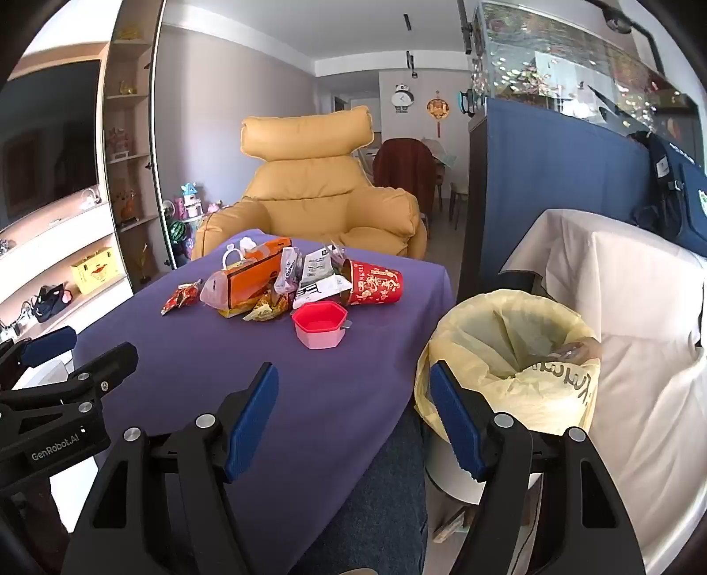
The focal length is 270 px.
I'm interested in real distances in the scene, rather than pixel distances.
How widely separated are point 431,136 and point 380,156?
2500mm

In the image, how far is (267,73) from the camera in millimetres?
2549

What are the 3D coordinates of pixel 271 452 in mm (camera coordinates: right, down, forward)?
(-74, 139, 210)

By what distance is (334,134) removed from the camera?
1.124 m

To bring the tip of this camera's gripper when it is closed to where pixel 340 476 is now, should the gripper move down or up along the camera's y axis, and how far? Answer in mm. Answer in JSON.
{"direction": "down", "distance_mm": 114}

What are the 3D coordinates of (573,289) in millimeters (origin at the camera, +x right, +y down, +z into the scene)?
(408, -16, 386)

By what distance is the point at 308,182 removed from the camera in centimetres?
114.4

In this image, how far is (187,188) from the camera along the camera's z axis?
1.961m

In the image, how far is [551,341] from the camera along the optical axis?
33.0 centimetres

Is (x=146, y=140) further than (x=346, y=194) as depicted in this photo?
Yes

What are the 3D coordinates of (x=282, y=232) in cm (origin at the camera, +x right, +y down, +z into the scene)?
(-29.5, -27.1, 108.5)

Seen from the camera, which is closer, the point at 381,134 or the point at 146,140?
the point at 146,140

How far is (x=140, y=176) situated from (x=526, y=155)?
2.282 meters

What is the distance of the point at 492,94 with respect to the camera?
48.3 cm

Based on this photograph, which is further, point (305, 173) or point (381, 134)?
point (381, 134)

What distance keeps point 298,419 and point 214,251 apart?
0.556 meters

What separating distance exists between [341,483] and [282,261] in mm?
261

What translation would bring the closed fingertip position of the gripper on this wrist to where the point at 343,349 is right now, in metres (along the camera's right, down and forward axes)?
(-0.015, 0.028, 0.209)

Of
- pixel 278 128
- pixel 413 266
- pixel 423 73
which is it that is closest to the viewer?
pixel 413 266

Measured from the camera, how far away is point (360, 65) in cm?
338.2

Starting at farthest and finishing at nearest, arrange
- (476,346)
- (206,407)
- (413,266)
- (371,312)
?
(413,266) → (371,312) → (476,346) → (206,407)

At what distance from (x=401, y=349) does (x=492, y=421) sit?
0.271m

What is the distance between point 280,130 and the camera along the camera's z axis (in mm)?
1093

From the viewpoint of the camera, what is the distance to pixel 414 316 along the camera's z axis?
15.73 inches

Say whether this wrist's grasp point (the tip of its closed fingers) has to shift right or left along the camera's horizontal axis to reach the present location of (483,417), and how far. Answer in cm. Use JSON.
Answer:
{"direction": "right", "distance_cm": 4.0}

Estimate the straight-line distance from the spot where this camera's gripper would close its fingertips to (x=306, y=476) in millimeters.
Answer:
135

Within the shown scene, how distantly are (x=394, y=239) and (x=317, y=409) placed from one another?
614mm
